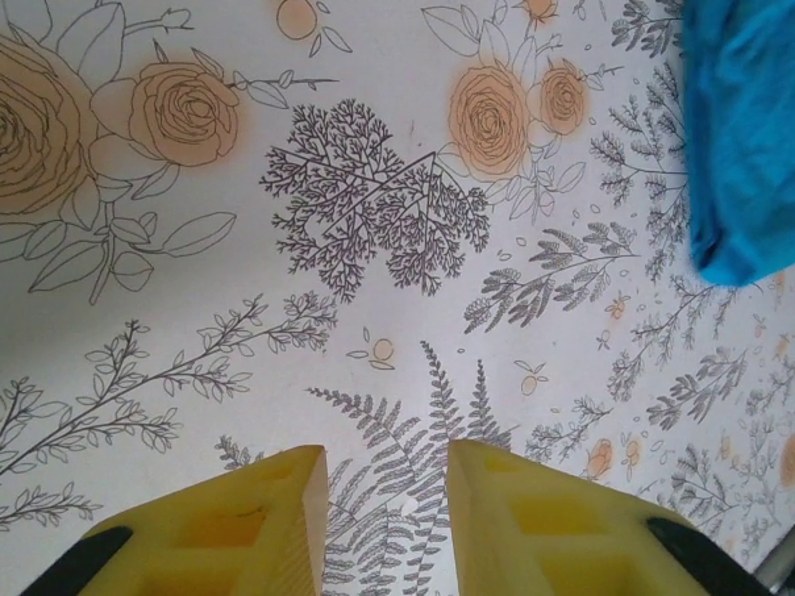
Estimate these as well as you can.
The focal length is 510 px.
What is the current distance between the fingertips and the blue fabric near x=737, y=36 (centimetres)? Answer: 26 cm.
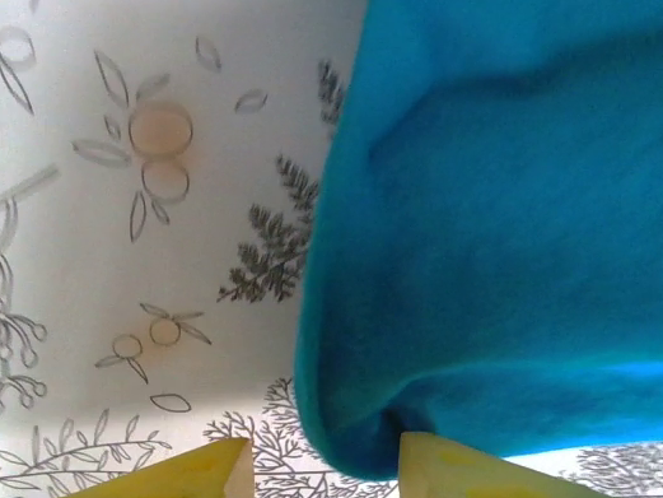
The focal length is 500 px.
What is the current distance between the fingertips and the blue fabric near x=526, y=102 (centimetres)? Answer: 8 cm.
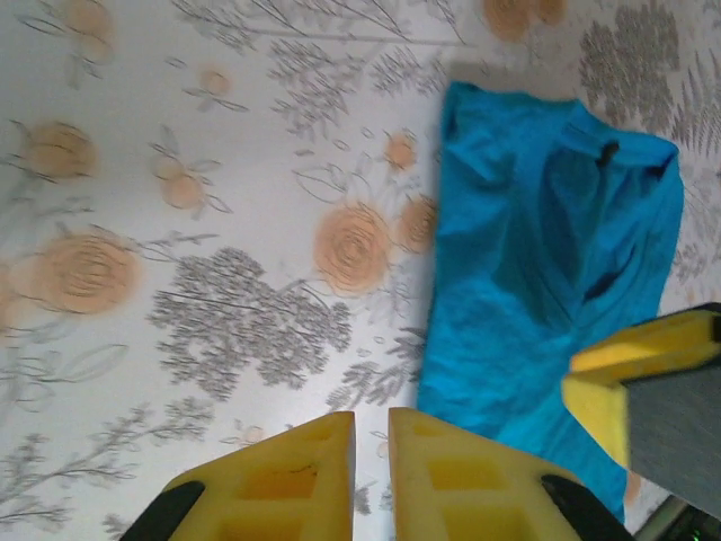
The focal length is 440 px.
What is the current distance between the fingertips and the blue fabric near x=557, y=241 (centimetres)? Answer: 20 cm.
